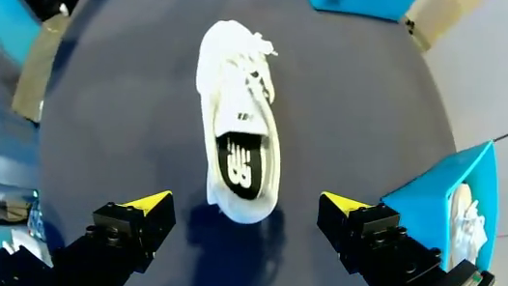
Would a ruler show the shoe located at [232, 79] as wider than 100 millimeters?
Nope
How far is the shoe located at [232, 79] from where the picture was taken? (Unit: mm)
221
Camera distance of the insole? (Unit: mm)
247
